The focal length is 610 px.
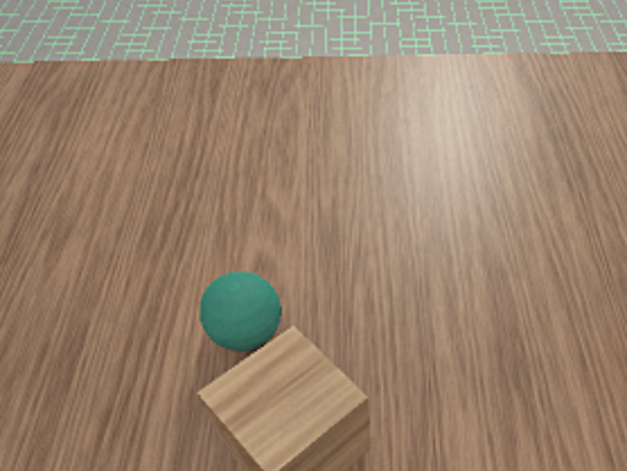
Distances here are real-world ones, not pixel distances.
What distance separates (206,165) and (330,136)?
86 mm

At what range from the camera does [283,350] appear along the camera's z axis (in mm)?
256

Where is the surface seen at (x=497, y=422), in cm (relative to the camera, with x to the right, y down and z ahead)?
(8.6, 8.8, 27.2)

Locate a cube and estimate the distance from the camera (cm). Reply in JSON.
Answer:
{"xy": [289, 420], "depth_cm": 23.2}

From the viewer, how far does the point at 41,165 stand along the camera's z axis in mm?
435

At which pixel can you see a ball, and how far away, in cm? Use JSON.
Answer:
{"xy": [240, 312], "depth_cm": 28.9}

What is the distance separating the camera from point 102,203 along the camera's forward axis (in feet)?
1.32

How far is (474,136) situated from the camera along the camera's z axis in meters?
0.42

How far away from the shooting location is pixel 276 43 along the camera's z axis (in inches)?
79.92

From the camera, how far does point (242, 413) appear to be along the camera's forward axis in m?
0.24

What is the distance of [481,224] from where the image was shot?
0.36 meters

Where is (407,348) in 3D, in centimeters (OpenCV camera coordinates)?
(4.8, 5.8, 30.6)

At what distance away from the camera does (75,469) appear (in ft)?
0.92

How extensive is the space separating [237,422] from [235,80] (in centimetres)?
31.8
